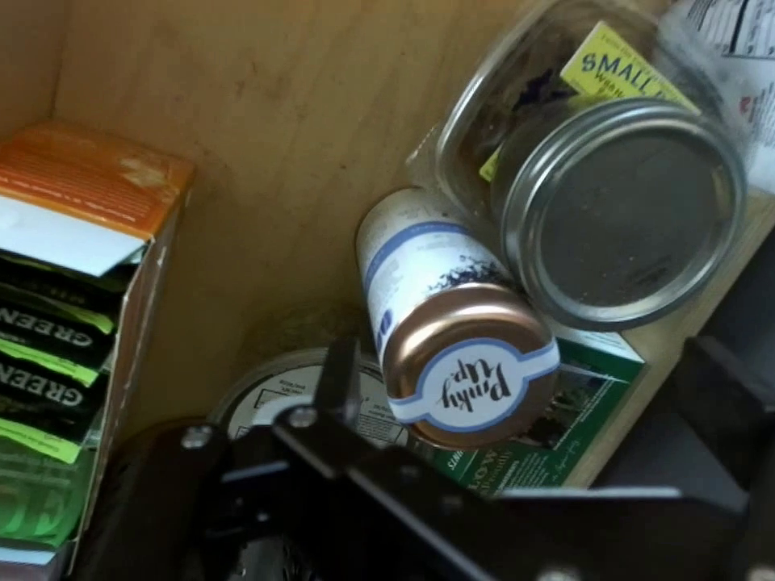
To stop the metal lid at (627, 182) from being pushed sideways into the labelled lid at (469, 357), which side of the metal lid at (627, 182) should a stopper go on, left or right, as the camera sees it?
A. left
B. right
A

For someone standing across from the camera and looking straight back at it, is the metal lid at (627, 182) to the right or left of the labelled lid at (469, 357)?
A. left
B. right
A

